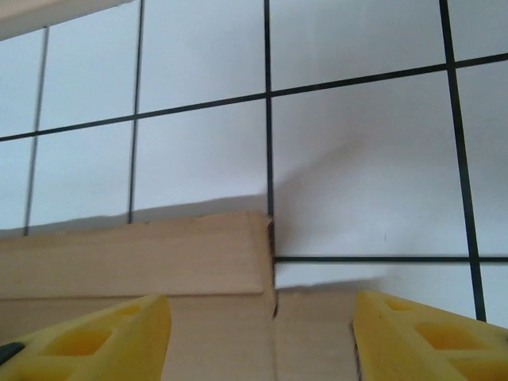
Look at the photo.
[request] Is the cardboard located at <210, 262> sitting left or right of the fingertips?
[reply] The answer is left.
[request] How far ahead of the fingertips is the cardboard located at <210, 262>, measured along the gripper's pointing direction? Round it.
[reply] About 8 cm along the axis.
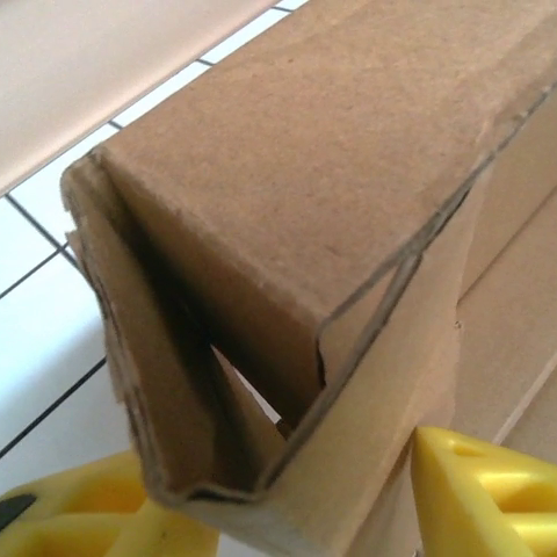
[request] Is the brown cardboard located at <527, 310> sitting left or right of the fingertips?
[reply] The answer is right.
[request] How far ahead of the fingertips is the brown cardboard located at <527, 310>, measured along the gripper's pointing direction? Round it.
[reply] About 12 cm along the axis.
